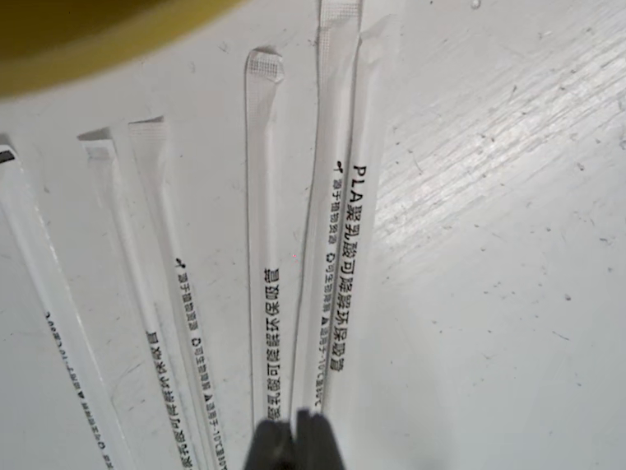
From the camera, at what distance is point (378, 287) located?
23.8 cm

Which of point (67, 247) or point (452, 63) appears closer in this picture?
point (452, 63)

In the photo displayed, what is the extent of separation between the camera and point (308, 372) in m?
0.26

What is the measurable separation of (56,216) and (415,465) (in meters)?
0.20

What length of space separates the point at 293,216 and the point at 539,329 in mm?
113

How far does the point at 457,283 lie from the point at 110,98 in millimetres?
154

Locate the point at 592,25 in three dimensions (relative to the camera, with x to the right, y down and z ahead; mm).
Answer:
(95, -67, 183)

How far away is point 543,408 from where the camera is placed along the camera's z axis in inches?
10.50

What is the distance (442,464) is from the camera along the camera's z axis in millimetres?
285

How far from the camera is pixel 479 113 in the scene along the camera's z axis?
7.87 inches

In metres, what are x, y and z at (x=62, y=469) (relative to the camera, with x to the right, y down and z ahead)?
(-0.126, 0.106, 0.297)

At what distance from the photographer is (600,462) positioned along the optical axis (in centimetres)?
28.1

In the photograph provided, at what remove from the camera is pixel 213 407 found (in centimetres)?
27.1

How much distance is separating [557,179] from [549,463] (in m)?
0.14

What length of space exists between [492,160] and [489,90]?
26 millimetres

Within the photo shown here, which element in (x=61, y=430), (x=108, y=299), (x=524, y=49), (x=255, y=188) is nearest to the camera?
(x=524, y=49)

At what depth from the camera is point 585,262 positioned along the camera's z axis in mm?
229

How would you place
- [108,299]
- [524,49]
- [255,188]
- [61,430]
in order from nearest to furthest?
[524,49], [255,188], [108,299], [61,430]

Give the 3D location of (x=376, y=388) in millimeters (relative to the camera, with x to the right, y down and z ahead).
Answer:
(27, 61, 264)

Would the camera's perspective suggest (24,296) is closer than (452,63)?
No

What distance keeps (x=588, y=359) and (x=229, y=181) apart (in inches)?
6.60

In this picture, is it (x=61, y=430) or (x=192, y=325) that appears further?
(x=61, y=430)

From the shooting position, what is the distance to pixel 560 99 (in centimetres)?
19.6
